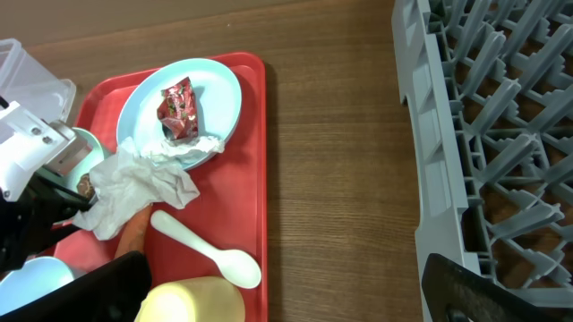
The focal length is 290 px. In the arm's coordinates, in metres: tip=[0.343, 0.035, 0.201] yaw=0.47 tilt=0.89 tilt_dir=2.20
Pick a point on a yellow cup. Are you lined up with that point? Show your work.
Yellow cup: pixel (201, 299)
Spot straight below the gripper: (326, 289)
Gap right in the picture ≈ -0.095 m
Gap up in the picture ≈ -0.010 m
Picture right, in the arm's axes = (cos(yaw), sin(yaw)) = (cos(0.47), sin(0.47)) = (0.892, 0.453)
Picture up, in the arm's axes = (-sin(yaw), cos(yaw)) = (-0.453, 0.892)
Move = gap right × picture right + gap up × picture up = -0.095 × (0.892, 0.453) + (-0.010) × (-0.453, 0.892) = (-0.080, -0.052) m
Target = tip + move = (0.343, 0.035) + (-0.080, -0.052) = (0.263, -0.017) m
Length of the move = √((-0.080)² + (-0.052)²) = 0.095 m
Lined up (within 0.02 m)? 0.095 ≥ 0.02, so no
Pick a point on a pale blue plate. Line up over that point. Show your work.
Pale blue plate: pixel (211, 76)
Spot straight below the gripper: (326, 289)
Gap right in the picture ≈ -0.147 m
Gap up in the picture ≈ 0.279 m
Picture right, in the arm's axes = (cos(yaw), sin(yaw)) = (cos(0.47), sin(0.47)) = (0.892, 0.453)
Picture up, in the arm's axes = (-sin(yaw), cos(yaw)) = (-0.453, 0.892)
Move = gap right × picture right + gap up × picture up = -0.147 × (0.892, 0.453) + 0.279 × (-0.453, 0.892) = (-0.258, 0.182) m
Target = tip + move = (0.343, 0.035) + (-0.258, 0.182) = (0.085, 0.217) m
Length of the move = √((-0.258)² + 0.182²) = 0.316 m
Lined up before the move (within 0.02 m)? 0.316 ≥ 0.02, so no
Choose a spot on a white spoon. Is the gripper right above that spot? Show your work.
White spoon: pixel (239, 268)
Spot straight below the gripper: (326, 289)
Gap right in the picture ≈ -0.086 m
Gap up in the picture ≈ 0.018 m
Picture right, in the arm's axes = (cos(yaw), sin(yaw)) = (cos(0.47), sin(0.47)) = (0.892, 0.453)
Picture up, in the arm's axes = (-sin(yaw), cos(yaw)) = (-0.453, 0.892)
Move = gap right × picture right + gap up × picture up = -0.086 × (0.892, 0.453) + 0.018 × (-0.453, 0.892) = (-0.085, -0.023) m
Target = tip + move = (0.343, 0.035) + (-0.085, -0.023) = (0.258, 0.012) m
Length of the move = √((-0.085)² + (-0.023)²) = 0.088 m
Lined up (within 0.02 m)? 0.088 ≥ 0.02, so no
